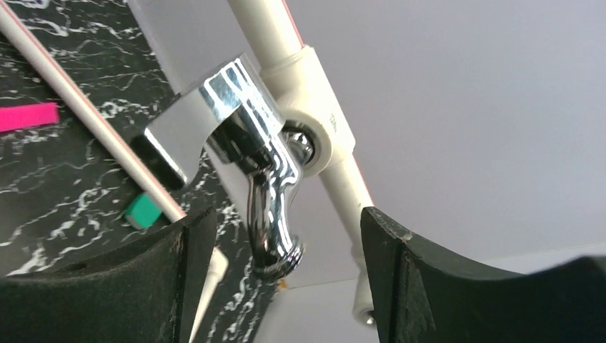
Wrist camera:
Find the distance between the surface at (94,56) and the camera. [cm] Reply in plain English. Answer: The surface at (94,56) is at a depth of 49.4 cm.
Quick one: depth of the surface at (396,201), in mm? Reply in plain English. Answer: The surface at (396,201) has a depth from the camera of 677 mm.
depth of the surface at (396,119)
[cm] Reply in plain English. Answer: The camera sees the surface at (396,119) at a depth of 60.6 cm.
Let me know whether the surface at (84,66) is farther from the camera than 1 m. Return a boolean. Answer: False
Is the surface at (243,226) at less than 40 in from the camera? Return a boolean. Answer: True
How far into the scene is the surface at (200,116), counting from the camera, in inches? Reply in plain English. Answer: Along the camera's viewing axis, the surface at (200,116) is 3.2 in out.
